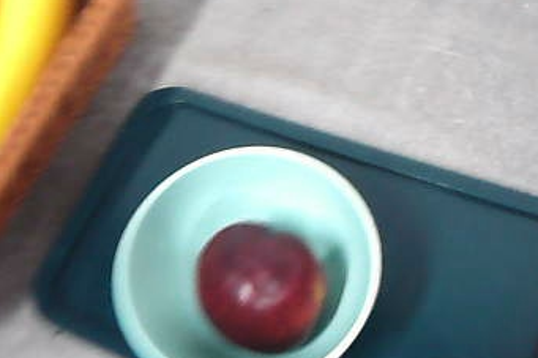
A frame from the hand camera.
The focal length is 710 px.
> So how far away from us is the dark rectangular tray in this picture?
34.4 centimeters
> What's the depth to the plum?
31.3 centimeters
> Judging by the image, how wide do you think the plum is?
6.0 centimeters
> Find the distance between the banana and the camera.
40.7 centimeters
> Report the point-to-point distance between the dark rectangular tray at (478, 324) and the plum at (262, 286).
11.1 centimeters
